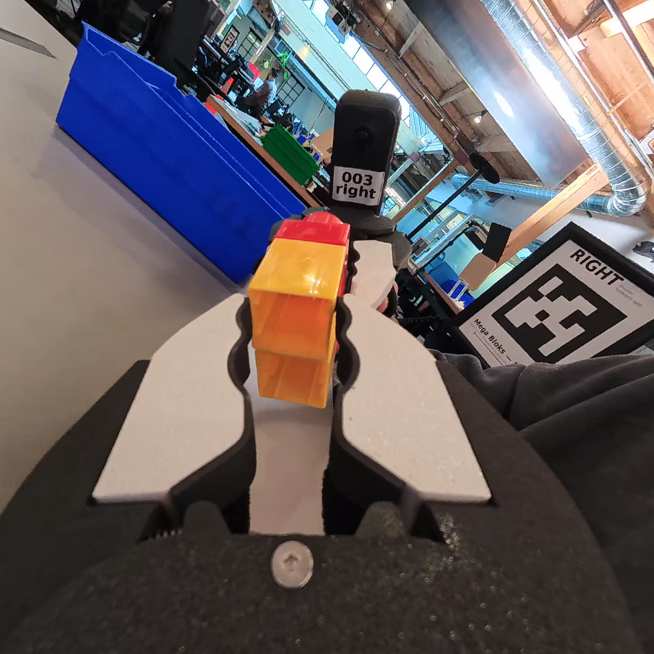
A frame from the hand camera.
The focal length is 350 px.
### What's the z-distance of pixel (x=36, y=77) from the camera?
Around 39.1 centimeters

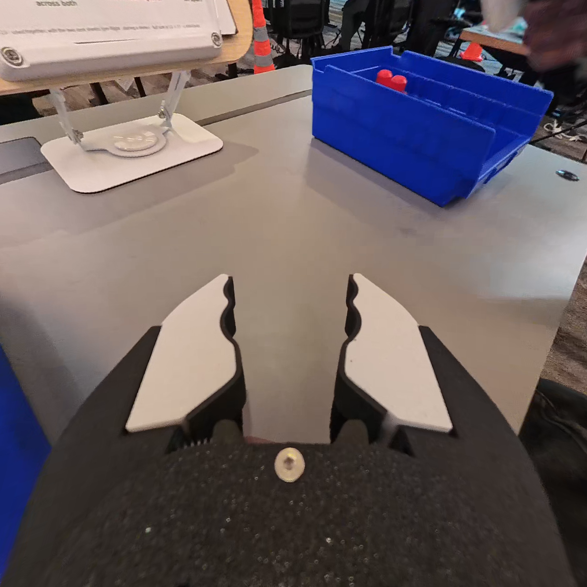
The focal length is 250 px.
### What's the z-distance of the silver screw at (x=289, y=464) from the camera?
Around 5.2 centimeters

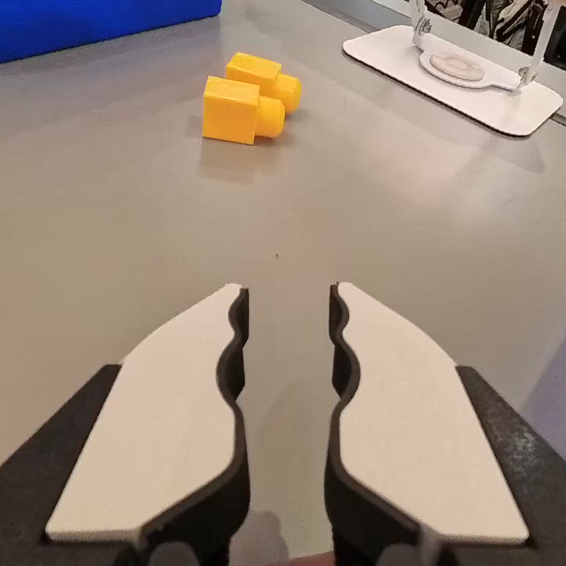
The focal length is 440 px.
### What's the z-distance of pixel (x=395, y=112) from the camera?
Around 42.5 centimeters

